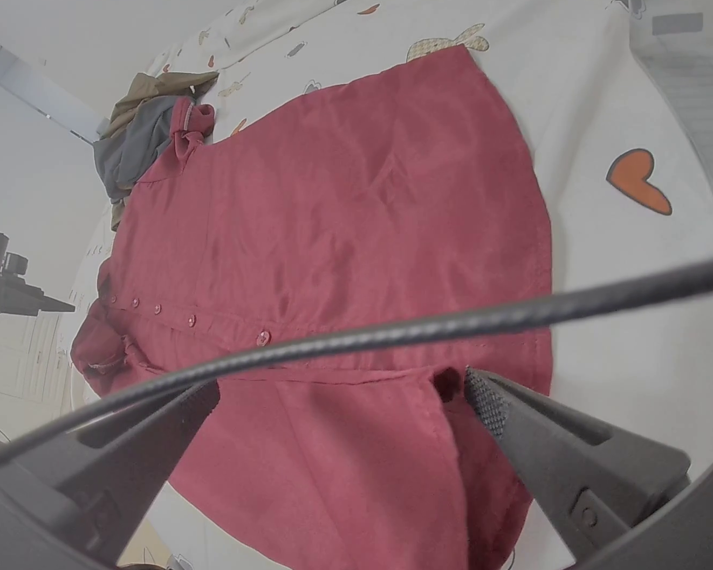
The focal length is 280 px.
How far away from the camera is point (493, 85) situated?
5.77 inches

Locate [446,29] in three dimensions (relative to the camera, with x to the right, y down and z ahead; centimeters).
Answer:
(9.3, -24.3, 19.7)

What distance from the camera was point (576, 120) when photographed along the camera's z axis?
0.12m

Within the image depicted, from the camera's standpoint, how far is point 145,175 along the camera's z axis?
1.274ft

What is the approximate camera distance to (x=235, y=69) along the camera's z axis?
1.688ft

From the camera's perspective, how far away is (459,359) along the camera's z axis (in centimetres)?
11.4

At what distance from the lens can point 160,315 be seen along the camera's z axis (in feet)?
0.93

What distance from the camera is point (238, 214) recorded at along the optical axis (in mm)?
252

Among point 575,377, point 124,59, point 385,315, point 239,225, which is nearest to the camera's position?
point 575,377

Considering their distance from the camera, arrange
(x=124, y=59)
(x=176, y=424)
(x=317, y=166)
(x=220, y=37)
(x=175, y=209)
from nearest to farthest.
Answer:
(x=176, y=424)
(x=317, y=166)
(x=175, y=209)
(x=220, y=37)
(x=124, y=59)

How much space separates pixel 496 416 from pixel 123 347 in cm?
41.7

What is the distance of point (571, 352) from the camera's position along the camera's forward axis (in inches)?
4.10

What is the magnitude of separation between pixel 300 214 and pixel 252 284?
67 millimetres

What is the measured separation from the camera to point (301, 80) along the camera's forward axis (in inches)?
11.83

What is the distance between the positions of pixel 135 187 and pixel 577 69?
62.7cm

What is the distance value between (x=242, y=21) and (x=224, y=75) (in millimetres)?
147

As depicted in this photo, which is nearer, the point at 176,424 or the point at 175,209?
the point at 176,424

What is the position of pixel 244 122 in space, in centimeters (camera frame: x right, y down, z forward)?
(-16.5, -23.6, 34.7)

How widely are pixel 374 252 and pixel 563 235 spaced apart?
0.332 feet

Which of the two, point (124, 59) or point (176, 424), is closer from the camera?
point (176, 424)

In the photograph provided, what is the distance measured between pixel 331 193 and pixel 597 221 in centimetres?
16.5

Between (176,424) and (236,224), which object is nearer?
(176,424)

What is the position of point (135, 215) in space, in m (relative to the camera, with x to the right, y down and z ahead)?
(-0.393, -0.112, 0.401)
